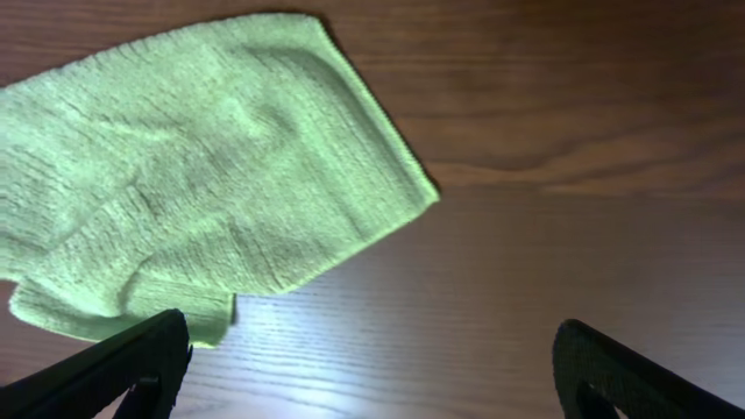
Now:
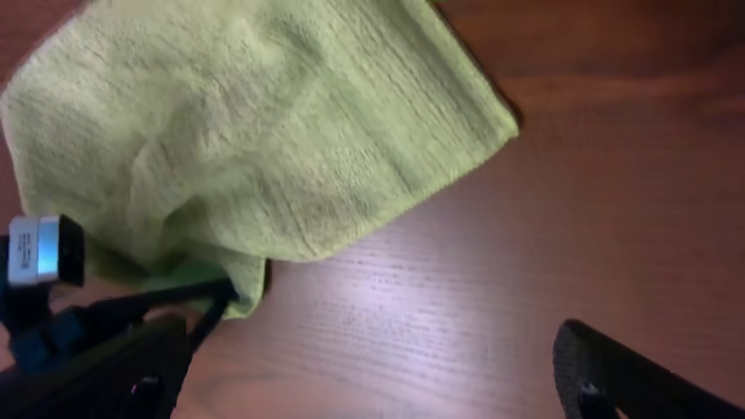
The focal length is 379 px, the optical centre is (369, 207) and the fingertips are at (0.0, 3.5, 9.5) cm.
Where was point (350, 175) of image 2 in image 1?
[314, 224]
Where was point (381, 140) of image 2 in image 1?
[340, 198]
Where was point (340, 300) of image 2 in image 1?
[294, 327]
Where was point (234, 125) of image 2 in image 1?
[223, 182]
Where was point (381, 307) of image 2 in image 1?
[329, 330]
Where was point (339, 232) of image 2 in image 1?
[304, 269]
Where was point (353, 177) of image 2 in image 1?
[315, 226]
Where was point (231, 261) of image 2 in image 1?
[199, 298]
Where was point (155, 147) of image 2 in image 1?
[133, 195]
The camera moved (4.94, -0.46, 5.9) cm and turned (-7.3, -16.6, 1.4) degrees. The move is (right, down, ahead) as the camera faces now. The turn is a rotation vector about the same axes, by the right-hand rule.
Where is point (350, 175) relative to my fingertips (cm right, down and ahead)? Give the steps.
Match in image 1: (314, 224)
Lens distortion: small
With the camera's turn undone = (314, 224) rotated by (7.3, 16.6, -1.4) degrees = (425, 175)
Shift in x = 425 − 350 = 75 px
Pixels from centre = 425 − 369 = 56 px
Depth = (focal length × move right − pixels from centre × move ahead) / shift = (379 × 4.94 − 56 × 5.9) / 75 = (1872.26 − 330.4) / 75 = 1541.86 / 75 = 20.6 cm
Right of the camera = (x − centre x) × depth / focal length = (350 − 369) × 20.6 / 379 = -1.0 cm
Down from the camera = (y − centre y) × depth / focal length = (175 − 207) × 20.6 / 379 = -1.7 cm
From the fingertips = (right, down, depth) − fingertips = (-1.0, -1.7, 20.6) − (0.0, 3.5, 9.5) = (-1.0, -5.2, 11.1) cm
Between the fingers? no
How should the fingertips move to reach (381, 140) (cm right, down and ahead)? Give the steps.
Match in image 1: (340, 198)
Lens distortion: small
With the camera's turn undone = (340, 198) rotated by (7.3, 16.6, -1.4) degrees = (451, 148)
Shift in x = 451 − 381 = 70 px
Pixels from centre = 451 − 369 = 82 px
Depth = (focal length × move right − pixels from centre × move ahead) / shift = (379 × 4.94 − 82 × 5.9) / 70 = (1872.26 − 483.8) / 70 = 1388.46 / 70 = 19.8 cm
Right of the camera = (x − centre x) × depth / focal length = (381 − 369) × 19.8 / 379 = 0.6 cm
Down from the camera = (y − centre y) × depth / focal length = (140 − 207) × 19.8 / 379 = -3.5 cm
From the fingertips = (right, down, depth) − fingertips = (0.6, -3.5, 19.8) − (0.0, 3.5, 9.5) = (0.6, -7.0, 10.3) cm
Between the fingers? no
